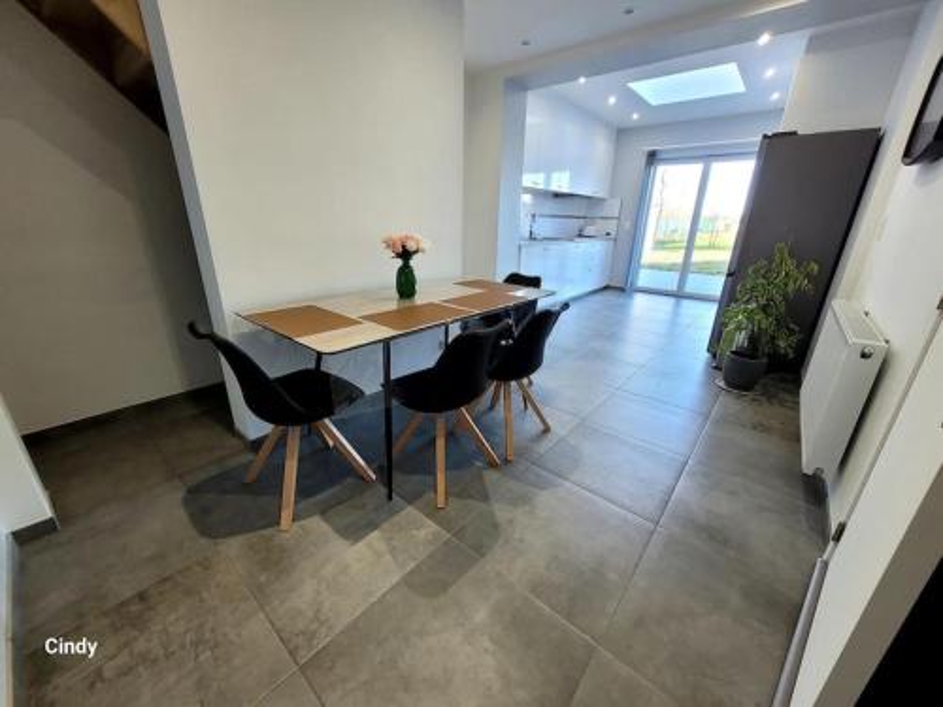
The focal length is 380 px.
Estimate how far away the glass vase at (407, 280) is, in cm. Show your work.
Edge pixels: (405, 261), (405, 300)
Real size ≈ 23.6 cm
Size in the image = 300 − 261 = 39 px
Depth = focal length × real size / size in the image = 380 × 23.6 / 39 = 229.9 cm
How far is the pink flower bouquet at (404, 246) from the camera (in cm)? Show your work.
Edge pixels: (383, 247), (426, 243)
Real size ≈ 24.1 cm
Size in the image = √((426 − 383)² + (247 − 243)²) = 43 px
Depth = focal length × real size / size in the image = 380 × 24.1 / 43 = 213.0 cm
